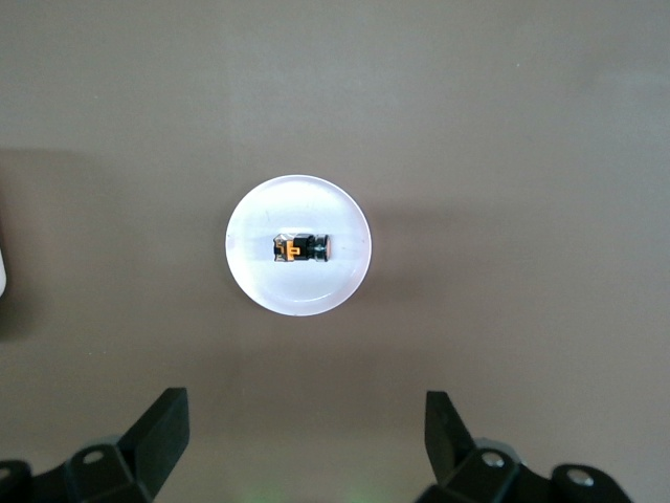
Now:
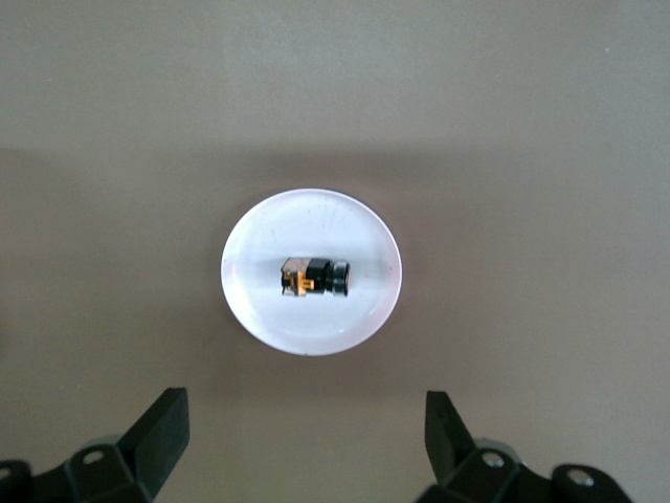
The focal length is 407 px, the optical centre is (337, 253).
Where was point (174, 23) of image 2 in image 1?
[191, 53]
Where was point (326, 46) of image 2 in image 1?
[305, 67]
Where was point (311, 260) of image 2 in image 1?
[298, 234]
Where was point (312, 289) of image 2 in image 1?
[298, 255]
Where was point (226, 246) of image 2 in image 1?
[229, 224]
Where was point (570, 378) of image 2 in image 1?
[520, 336]
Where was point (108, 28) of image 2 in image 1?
[142, 58]
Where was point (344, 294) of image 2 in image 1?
[325, 260]
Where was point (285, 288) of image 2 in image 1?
[276, 256]
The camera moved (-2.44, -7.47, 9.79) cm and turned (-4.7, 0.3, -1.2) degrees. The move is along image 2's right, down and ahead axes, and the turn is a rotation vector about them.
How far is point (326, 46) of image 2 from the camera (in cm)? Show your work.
Match in image 1: (305, 67)
Lens distortion: small
Corrected for the turn = (305, 67) rotated by (4.7, -0.3, 1.2) degrees = (306, 24)
Disparity in y = 24 - 46 = -22 px
Pixels from centre = 24 - 253 = -229 px
Depth = (focal length × move down - pixels from centre × move ahead) / disparity = (407 × (-7.47) - (-229) × 9.79) / (-22) = (-3040.29 - (-2241.91)) / (-22) = -798.38 / (-22) = 36.3 cm
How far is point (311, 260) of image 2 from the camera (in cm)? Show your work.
Match in image 1: (298, 234)
Lens distortion: small
Corrected for the turn = (298, 234) rotated by (4.7, -0.3, 1.2) degrees = (296, 199)
Disparity in y = 199 - 260 = -61 px
Pixels from centre = 199 - 253 = -54 px
Depth = (focal length × move down - pixels from centre × move ahead) / disparity = (407 × (-7.47) - (-54) × 9.79) / (-61) = (-3040.29 - (-528.66)) / (-61) = -2511.63 / (-61) = 41.2 cm
